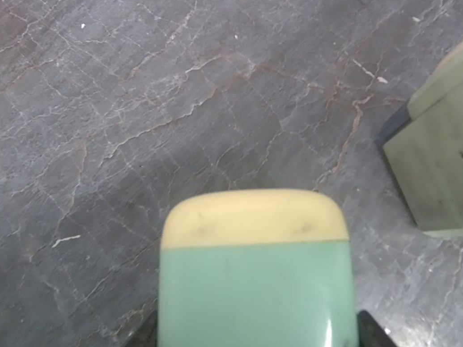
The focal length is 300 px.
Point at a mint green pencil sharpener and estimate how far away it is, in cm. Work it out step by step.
Position in the image: (252, 301)
Edges: (158, 304), (354, 304)
Size in pixels = 354 - 158 = 196 px
Real size: about 5.1 cm
Depth = focal length * real size / size in pixels = 300 * 5.1 / 196 = 7.8 cm
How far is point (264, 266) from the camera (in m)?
0.077
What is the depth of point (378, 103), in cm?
17.8
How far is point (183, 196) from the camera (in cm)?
16.2
